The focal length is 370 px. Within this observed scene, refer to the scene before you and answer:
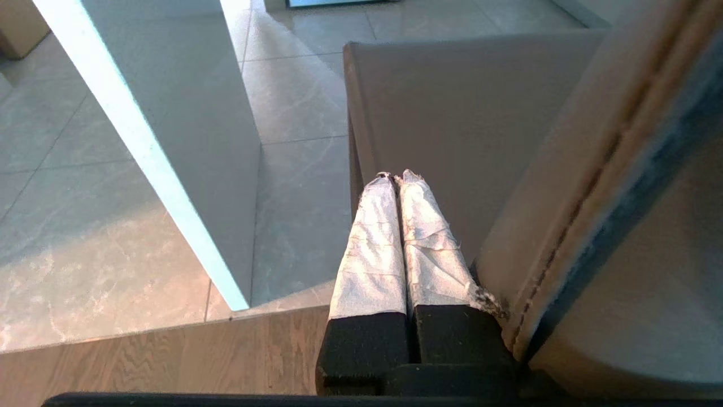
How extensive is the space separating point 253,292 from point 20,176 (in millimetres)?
953

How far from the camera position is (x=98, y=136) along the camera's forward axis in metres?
1.314

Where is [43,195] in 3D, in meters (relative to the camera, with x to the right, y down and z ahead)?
(-0.986, -0.035, 1.111)

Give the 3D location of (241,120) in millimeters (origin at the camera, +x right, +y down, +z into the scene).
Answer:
(-337, -238, 1005)

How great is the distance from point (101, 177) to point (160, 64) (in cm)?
84.2

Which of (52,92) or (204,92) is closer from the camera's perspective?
(204,92)

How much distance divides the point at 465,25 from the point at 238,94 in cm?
125.7

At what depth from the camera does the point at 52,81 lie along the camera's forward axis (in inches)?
61.94

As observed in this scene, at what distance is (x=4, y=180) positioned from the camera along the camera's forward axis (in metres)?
1.160

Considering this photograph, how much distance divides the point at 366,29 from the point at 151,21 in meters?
1.427

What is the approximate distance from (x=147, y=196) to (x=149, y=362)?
0.534 m

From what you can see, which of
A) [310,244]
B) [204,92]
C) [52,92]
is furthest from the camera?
[52,92]

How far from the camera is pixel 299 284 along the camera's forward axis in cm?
88.1

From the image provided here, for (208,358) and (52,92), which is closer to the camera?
(208,358)

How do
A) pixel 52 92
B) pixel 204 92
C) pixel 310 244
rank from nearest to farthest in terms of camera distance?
pixel 204 92
pixel 310 244
pixel 52 92

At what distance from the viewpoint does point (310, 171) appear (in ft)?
3.740

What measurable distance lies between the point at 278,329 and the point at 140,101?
54.0cm

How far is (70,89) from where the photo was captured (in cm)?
152.9

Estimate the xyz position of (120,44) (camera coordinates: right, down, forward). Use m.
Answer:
(-0.286, -0.190, 0.423)

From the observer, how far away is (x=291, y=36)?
175.4 cm

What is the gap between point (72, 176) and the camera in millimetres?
1173

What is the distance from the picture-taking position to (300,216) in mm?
1020
